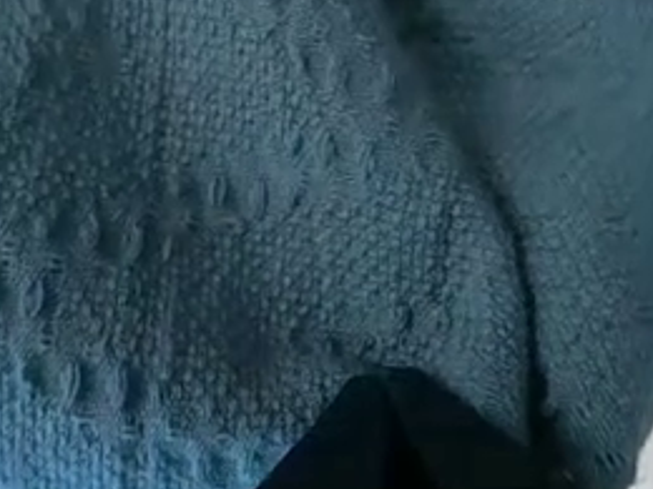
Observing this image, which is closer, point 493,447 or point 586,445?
point 493,447

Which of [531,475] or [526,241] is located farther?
[526,241]

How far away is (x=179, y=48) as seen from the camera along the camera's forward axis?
112 millimetres

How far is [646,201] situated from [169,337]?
7.0cm

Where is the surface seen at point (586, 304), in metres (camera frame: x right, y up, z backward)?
(0.036, -0.008, -0.112)

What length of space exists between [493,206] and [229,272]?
0.037 meters

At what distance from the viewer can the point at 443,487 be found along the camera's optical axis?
75 mm

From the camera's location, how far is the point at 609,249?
0.373ft

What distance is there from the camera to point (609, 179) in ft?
0.380

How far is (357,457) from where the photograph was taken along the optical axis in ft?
0.251

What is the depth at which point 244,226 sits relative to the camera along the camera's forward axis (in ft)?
0.359

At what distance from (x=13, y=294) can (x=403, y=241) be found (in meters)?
0.051

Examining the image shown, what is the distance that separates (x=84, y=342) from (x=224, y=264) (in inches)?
0.83

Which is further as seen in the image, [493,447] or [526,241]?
[526,241]

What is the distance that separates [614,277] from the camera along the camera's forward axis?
0.371 feet

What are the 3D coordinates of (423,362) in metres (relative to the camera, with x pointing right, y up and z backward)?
(0.013, -0.016, -0.108)

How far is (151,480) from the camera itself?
0.357ft

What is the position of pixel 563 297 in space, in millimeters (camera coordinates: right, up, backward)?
(32, -7, -111)

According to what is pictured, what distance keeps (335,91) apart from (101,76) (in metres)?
0.032

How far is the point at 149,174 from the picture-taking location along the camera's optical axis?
11.0 cm
